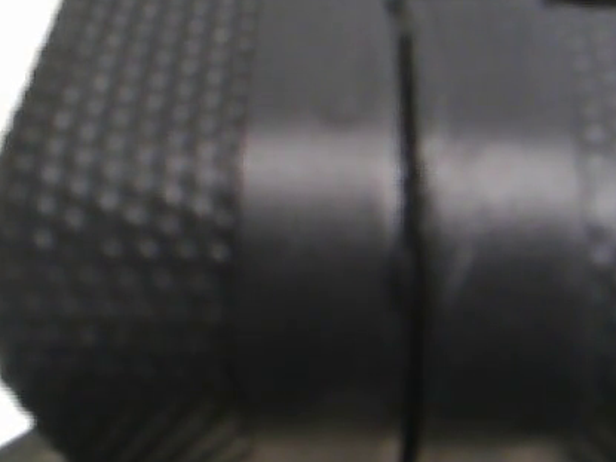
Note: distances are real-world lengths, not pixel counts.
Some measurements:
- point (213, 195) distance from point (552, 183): 2.0 cm
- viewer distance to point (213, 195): 4.3 cm
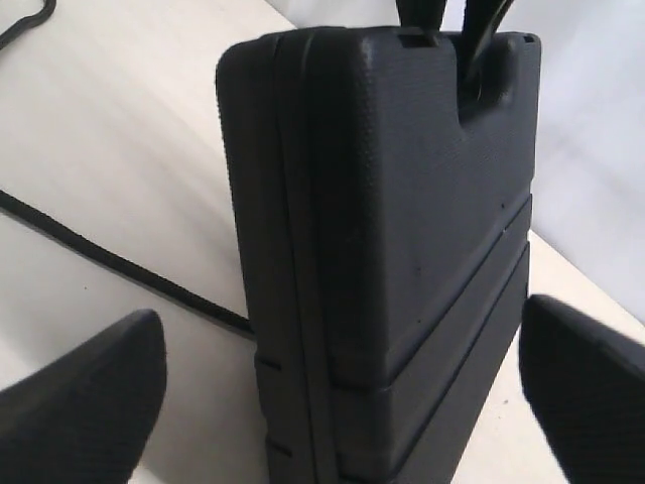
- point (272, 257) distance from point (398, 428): 7.0 cm
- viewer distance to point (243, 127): 14.6 cm
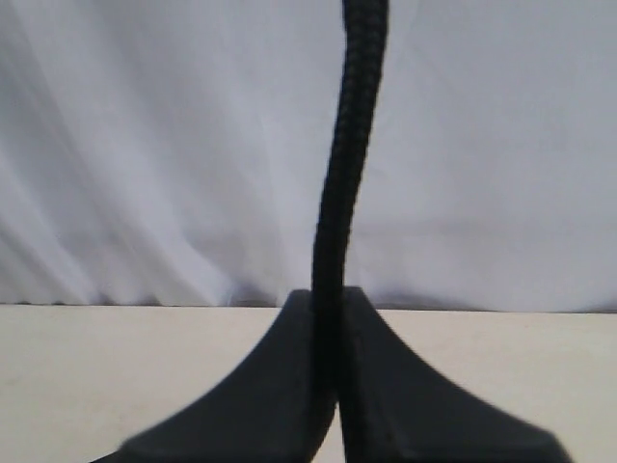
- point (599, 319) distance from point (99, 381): 54.6 cm
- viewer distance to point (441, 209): 45.9 cm
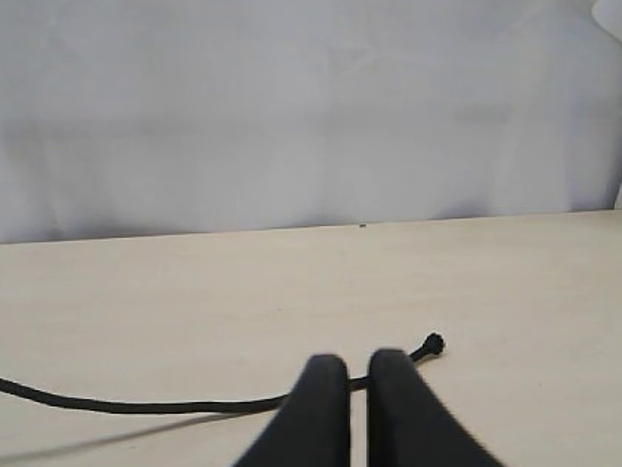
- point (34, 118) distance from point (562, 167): 52.9 cm
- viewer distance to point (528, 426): 46.0 cm
